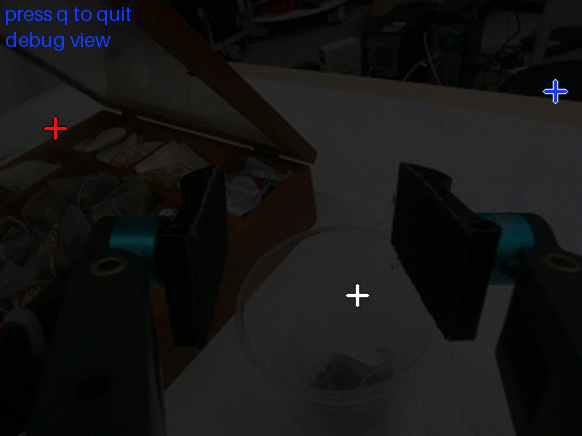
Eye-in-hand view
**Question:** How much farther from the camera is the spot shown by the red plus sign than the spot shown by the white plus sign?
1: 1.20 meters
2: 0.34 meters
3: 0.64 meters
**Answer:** 2

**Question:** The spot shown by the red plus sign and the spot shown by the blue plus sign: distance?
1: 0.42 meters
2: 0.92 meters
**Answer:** 2

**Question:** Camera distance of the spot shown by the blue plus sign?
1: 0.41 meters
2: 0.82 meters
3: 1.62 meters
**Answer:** 2

